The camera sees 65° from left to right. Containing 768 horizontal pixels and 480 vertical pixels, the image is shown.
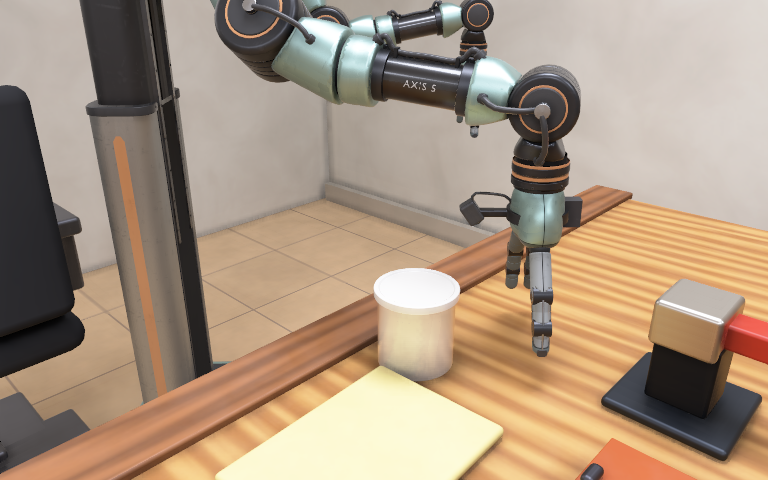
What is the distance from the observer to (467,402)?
627mm

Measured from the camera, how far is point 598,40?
87.48 inches

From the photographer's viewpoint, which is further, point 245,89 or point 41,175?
point 245,89

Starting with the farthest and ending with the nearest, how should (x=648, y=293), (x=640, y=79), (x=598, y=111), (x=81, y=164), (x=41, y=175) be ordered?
(x=81, y=164) → (x=598, y=111) → (x=640, y=79) → (x=41, y=175) → (x=648, y=293)

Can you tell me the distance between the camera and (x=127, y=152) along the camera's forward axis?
1.05 metres

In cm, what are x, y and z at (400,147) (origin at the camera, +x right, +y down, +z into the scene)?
(8.4, -46.8, 306.8)

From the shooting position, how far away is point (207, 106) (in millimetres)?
2845

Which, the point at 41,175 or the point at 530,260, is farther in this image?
the point at 41,175

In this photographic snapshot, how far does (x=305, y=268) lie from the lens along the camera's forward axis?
2.67m

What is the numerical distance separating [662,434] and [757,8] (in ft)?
5.87

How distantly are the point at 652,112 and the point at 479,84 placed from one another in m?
1.82

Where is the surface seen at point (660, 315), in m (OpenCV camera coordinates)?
(0.262, 0.071, 0.573)

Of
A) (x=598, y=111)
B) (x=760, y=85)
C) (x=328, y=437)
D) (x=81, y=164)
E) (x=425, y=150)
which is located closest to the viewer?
(x=328, y=437)

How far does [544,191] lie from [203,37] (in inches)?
98.01

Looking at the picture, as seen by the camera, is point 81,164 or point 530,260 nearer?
point 530,260

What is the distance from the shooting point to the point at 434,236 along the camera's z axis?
9.832 feet

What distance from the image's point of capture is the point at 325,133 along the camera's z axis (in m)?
3.42

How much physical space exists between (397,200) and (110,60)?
225.5 cm

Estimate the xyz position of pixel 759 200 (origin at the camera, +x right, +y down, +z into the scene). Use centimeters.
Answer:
(124.2, -13.1, 200.3)

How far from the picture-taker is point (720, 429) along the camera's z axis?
57.1 cm

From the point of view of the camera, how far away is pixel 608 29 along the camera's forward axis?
2186mm

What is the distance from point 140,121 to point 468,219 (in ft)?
2.15

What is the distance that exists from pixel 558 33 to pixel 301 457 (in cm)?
216.7
